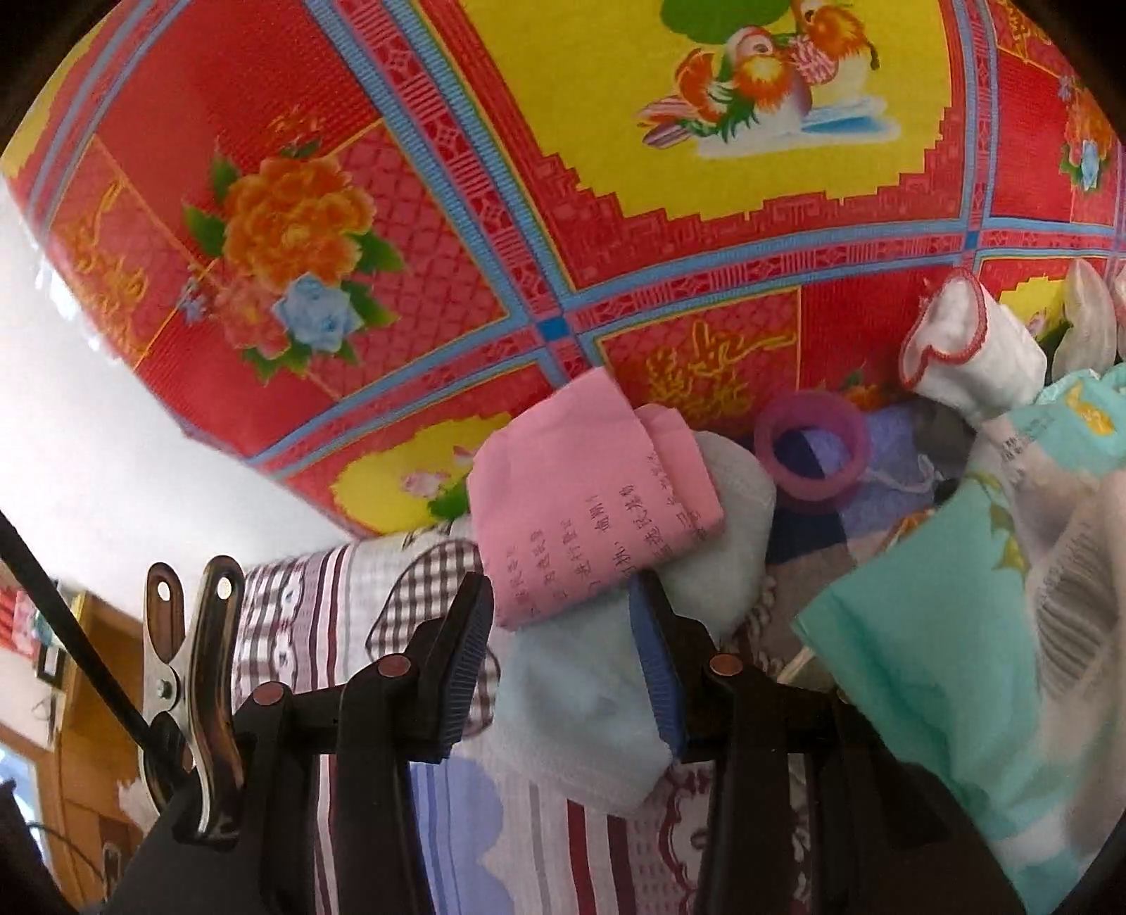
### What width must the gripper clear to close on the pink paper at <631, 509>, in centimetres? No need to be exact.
7

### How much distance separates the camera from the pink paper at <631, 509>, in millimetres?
111

